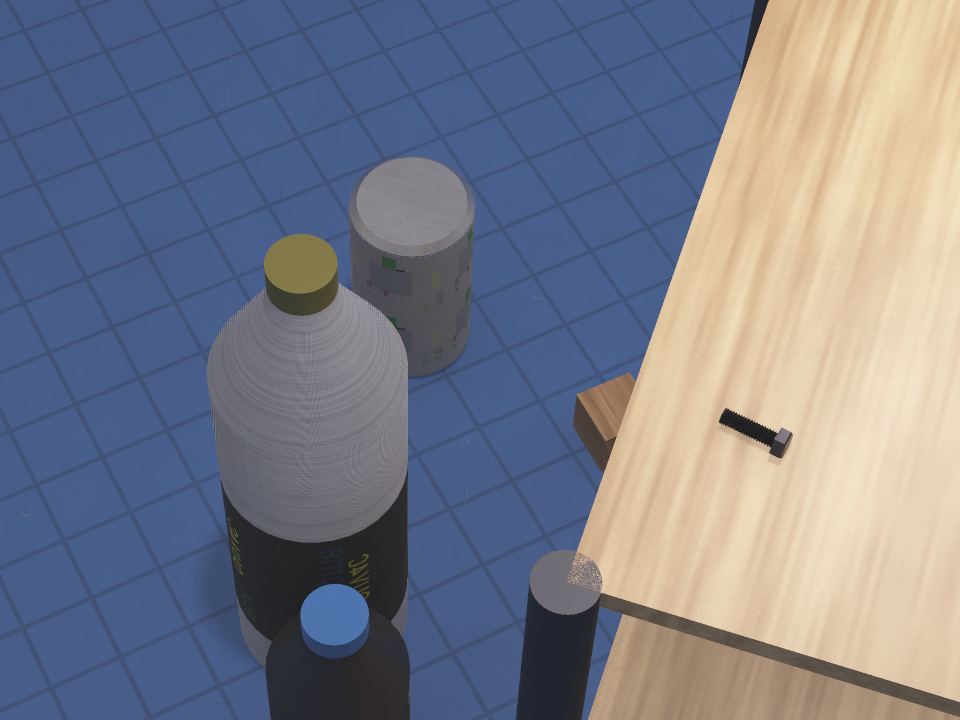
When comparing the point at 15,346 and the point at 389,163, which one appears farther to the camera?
the point at 15,346

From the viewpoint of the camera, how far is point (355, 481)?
98.4cm

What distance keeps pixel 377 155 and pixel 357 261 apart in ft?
0.559

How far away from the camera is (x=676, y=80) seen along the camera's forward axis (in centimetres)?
137.9

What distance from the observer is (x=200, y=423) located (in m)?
1.234

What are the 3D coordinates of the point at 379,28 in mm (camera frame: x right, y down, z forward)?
(-63, -207, 1396)

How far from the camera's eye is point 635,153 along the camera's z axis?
1.347 m

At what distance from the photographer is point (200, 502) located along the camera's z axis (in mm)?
1206

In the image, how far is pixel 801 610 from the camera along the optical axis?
0.592 meters

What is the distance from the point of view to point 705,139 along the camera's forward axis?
135.4cm

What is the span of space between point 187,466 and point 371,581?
0.620ft

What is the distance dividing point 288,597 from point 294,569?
0.030 m

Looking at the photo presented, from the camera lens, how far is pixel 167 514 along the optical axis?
120.2 centimetres

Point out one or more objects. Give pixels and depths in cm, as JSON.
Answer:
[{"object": "bolt", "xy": [758, 432], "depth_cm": 61.5}, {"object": "bottle", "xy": [311, 443], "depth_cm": 95.1}]

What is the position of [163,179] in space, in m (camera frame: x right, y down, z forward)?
(-0.188, -0.107, 1.326)

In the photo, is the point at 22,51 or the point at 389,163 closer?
the point at 389,163

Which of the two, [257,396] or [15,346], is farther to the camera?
[15,346]

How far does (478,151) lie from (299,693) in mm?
446
